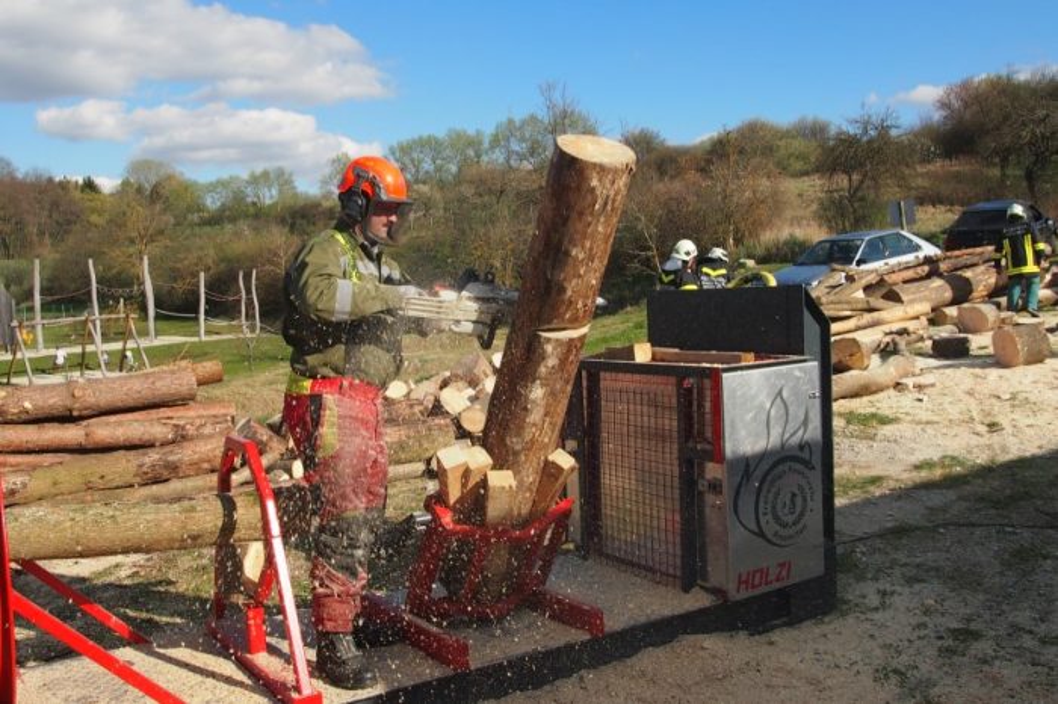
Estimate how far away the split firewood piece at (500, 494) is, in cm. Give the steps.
Edge pixels: (500, 469), (500, 524)
Actual size ≈ 21.1 cm
Size in pixels = 524 − 469 = 55 px
Focal length ≈ 880 px
Distance = focal length × actual size ÷ size in pixels = 880 × 21.1 ÷ 55 = 337.6 cm
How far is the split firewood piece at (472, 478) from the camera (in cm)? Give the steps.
Edge pixels: (479, 446), (469, 521)
Actual size ≈ 29.6 cm
Size in pixels = √((479 − 469)² + (521 − 446)²) = 76 px
Distance = focal length × actual size ÷ size in pixels = 880 × 29.6 ÷ 76 = 342.7 cm
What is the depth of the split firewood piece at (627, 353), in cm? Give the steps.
Edge pixels: (595, 355), (652, 355)
Actual size ≈ 29.5 cm
Size in pixels = 652 − 595 = 57 px
Distance = focal length × actual size ÷ size in pixels = 880 × 29.5 ÷ 57 = 455.4 cm
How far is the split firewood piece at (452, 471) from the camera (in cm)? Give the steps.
Edge pixels: (449, 446), (453, 506)
Actual size ≈ 23.1 cm
Size in pixels = √((453 − 449)² + (506 − 446)²) = 60 px
Distance = focal length × actual size ÷ size in pixels = 880 × 23.1 ÷ 60 = 338.8 cm
